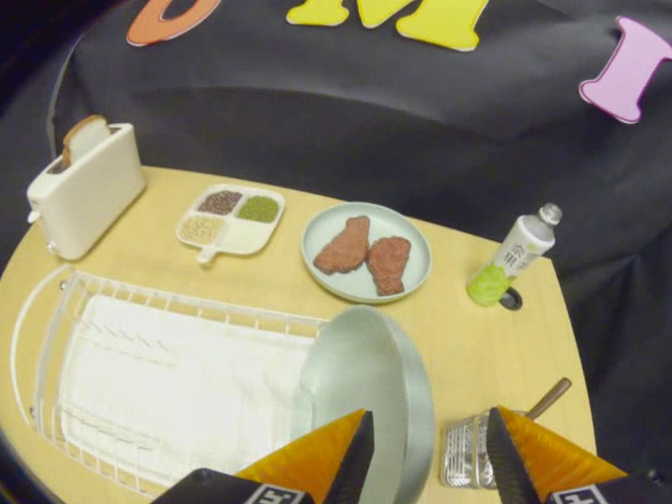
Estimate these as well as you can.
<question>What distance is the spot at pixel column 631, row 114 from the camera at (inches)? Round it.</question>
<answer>The estimated depth of the spot at pixel column 631, row 114 from the camera is 14 in.</answer>
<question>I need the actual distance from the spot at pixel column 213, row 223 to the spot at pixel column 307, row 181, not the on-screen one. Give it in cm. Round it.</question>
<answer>The spot at pixel column 213, row 223 and the spot at pixel column 307, row 181 sit about 25 cm from each other.</answer>
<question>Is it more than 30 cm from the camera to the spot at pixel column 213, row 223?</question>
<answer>yes</answer>
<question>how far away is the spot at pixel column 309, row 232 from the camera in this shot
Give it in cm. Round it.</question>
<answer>The spot at pixel column 309, row 232 is at a depth of 52 cm.</answer>
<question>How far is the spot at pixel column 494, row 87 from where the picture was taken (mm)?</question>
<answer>The spot at pixel column 494, row 87 appears at a camera distance of 443 mm.</answer>
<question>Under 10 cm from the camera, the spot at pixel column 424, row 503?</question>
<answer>no</answer>
